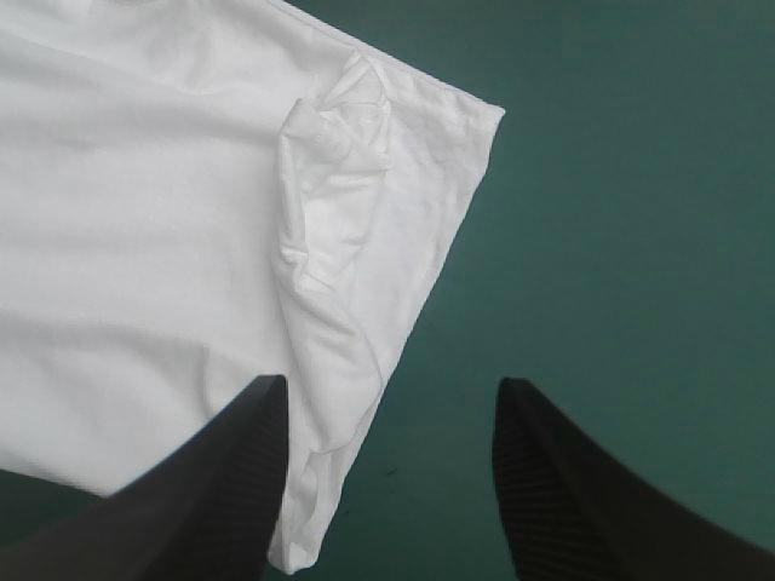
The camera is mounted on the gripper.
How far is it from the fingertips to the T-shirt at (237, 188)? Reply in plain English.
Answer:
Close to 24.3 centimeters.
